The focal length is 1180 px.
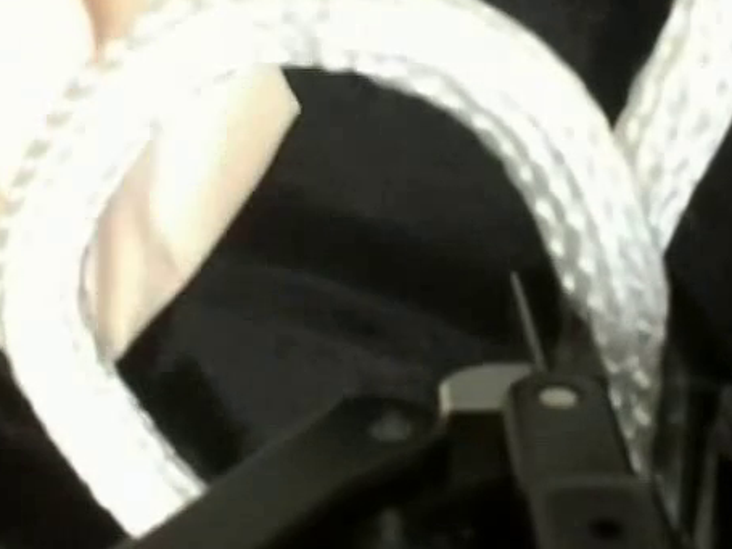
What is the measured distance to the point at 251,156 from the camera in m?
0.30

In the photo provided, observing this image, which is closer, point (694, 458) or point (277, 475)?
point (277, 475)

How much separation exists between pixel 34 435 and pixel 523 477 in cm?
24.5

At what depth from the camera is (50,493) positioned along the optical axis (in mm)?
329

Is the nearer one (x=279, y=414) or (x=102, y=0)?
(x=102, y=0)

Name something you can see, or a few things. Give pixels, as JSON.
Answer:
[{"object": "rope", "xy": [332, 8]}]

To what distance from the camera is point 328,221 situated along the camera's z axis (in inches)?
12.24

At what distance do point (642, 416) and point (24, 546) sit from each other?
21.8cm

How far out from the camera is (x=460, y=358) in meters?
0.32

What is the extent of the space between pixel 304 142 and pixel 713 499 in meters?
0.19

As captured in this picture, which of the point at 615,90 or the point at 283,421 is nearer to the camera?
the point at 615,90

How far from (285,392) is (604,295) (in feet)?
0.61

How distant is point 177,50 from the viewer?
14.7cm

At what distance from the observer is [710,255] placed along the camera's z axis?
30.4cm

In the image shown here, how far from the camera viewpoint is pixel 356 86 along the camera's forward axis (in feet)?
0.99

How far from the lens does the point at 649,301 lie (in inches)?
5.96

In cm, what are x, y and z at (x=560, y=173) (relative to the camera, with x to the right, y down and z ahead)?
(2.4, -1.3, 14.7)

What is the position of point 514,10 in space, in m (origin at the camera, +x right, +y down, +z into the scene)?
(0.037, -0.067, 0.292)
